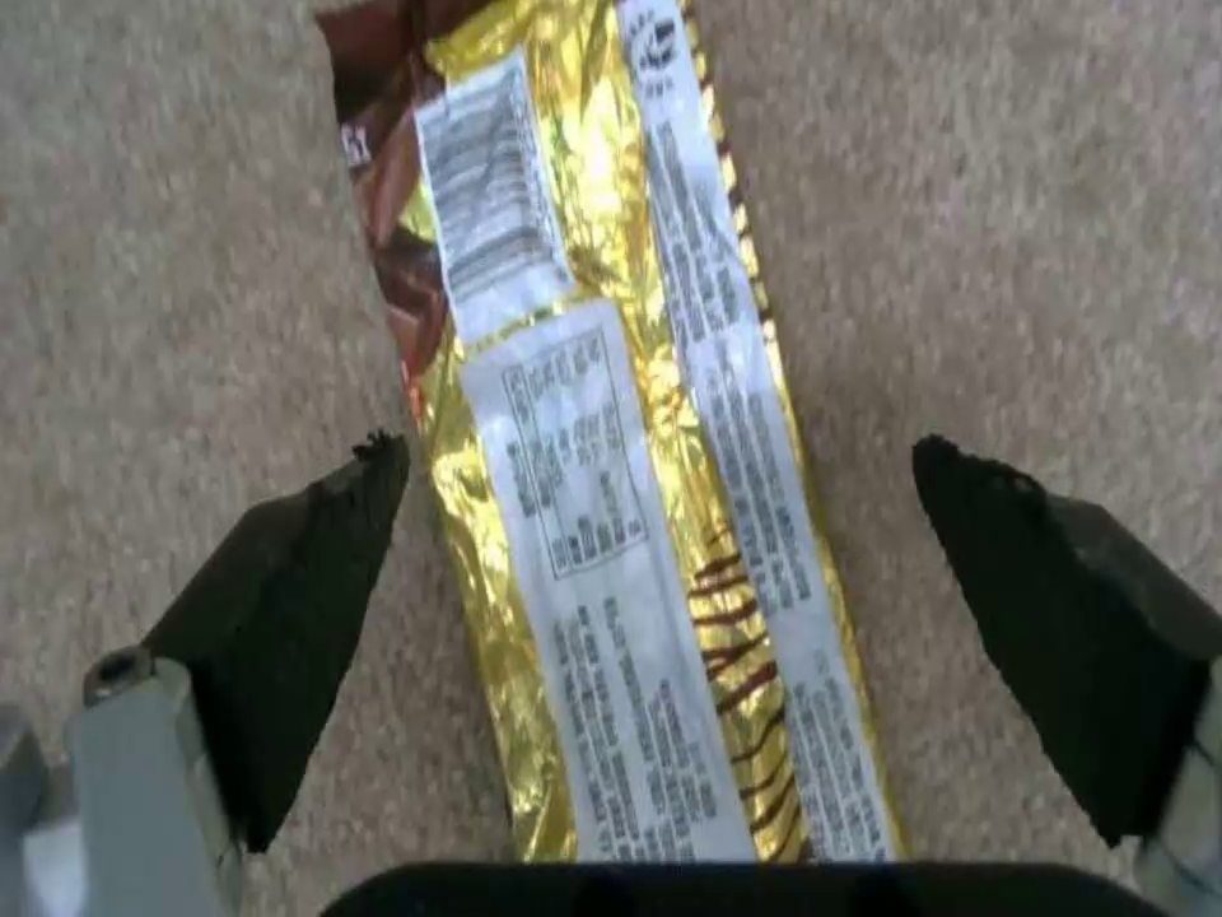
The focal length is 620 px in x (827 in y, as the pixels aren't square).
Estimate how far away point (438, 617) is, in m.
0.132
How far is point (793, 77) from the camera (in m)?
0.136
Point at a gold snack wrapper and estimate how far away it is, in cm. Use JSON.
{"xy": [554, 214], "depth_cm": 13.0}
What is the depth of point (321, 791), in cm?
13.1
